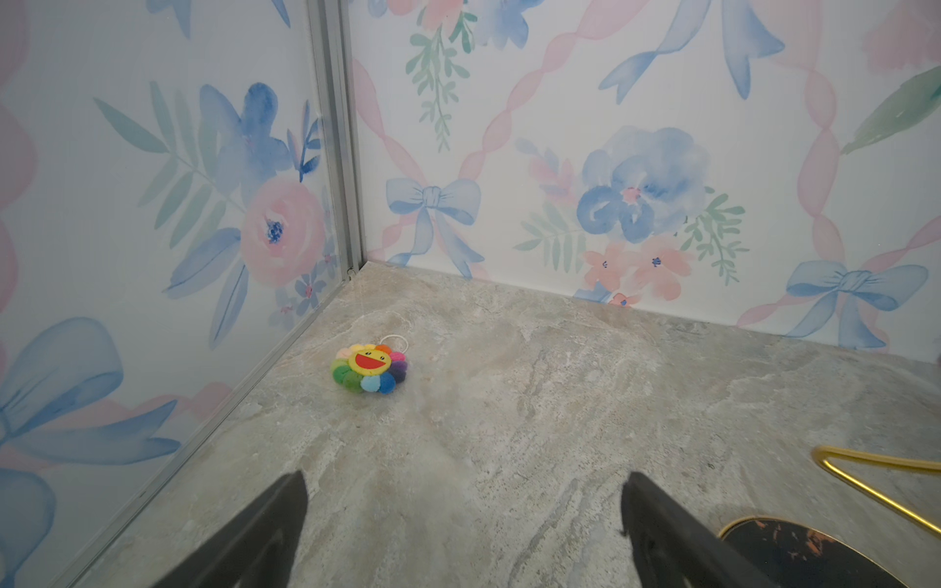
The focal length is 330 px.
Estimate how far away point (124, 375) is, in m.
0.246
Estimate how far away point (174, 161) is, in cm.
25.7
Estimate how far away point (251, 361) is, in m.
0.376
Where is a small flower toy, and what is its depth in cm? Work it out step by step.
Pixel: (367, 368)
Opposite edges: (332, 363), (407, 365)
Span in the image = √((407 − 332)² + (365 − 363)²) = 75 px
True span ≈ 7.0 cm
Depth = focal length × true span / span in the image = 330 × 7.0 / 75 = 30.8 cm
